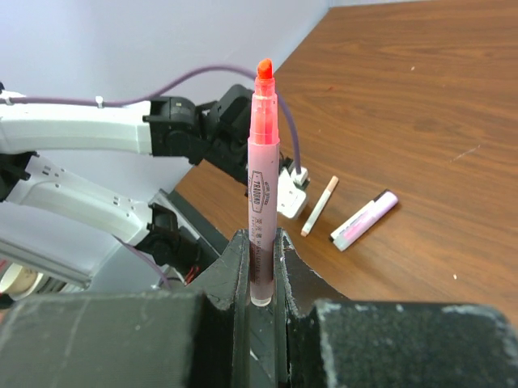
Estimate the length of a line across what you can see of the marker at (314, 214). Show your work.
True span ≈ 12.3 cm
Edge pixels: (302, 236), (336, 177)
Apparent span = √((336 - 302)² + (236 - 177)²) = 68 px
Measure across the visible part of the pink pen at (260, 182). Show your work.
True span ≈ 1.0 cm
Edge pixels: (248, 182), (277, 182)
Apparent span = 277 - 248 = 29 px
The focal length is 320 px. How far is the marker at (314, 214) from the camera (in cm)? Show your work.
Depth = focal length · true span / apparent span = 320 · 12.3 / 68 = 57.9 cm
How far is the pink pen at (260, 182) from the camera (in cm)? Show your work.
Depth = focal length · true span / apparent span = 320 · 1.0 / 29 = 11.0 cm
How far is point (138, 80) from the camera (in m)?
0.724
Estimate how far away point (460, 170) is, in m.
0.463
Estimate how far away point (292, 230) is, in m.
0.569
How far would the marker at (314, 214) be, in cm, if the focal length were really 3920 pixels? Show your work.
Depth = focal length · true span / apparent span = 3920 · 12.3 / 68 = 709.1 cm
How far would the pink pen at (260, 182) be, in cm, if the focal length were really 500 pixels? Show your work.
Depth = focal length · true span / apparent span = 500 · 1.0 / 29 = 17.2 cm
